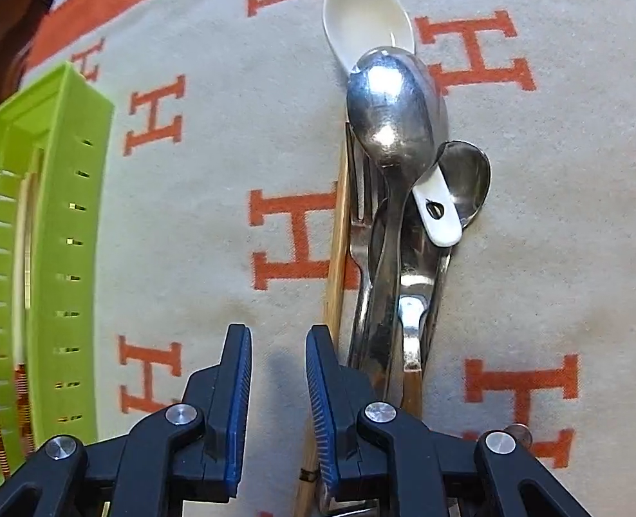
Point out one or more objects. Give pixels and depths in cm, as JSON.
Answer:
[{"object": "cream blanket", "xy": [192, 186], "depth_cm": 19.0}, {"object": "white ceramic spoon", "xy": [366, 15], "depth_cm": 15.3}, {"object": "light wooden chopstick", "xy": [336, 239], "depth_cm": 15.9}, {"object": "large steel spoon", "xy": [392, 109], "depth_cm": 13.7}, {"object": "fork", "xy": [359, 200], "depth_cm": 15.4}]

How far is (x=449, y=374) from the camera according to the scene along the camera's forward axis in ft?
0.461

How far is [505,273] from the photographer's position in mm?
137

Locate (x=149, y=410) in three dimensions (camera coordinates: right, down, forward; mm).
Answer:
(-87, 82, 186)

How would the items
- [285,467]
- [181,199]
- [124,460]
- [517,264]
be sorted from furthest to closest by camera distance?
1. [181,199]
2. [285,467]
3. [517,264]
4. [124,460]

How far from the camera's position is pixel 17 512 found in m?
0.045

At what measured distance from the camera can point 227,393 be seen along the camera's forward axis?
8.8 cm

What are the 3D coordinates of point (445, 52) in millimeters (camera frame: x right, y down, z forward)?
(59, -89, 152)

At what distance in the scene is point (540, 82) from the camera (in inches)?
5.38

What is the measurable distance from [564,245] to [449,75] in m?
0.084

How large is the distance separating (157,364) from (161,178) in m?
0.099

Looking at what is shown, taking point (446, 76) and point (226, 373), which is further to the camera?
point (446, 76)

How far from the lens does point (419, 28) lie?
6.19 inches

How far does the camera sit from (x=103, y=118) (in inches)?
8.42

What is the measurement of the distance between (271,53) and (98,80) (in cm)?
14.7

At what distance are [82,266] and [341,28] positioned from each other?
187mm

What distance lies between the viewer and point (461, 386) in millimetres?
138

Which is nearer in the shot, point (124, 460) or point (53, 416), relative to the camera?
point (124, 460)
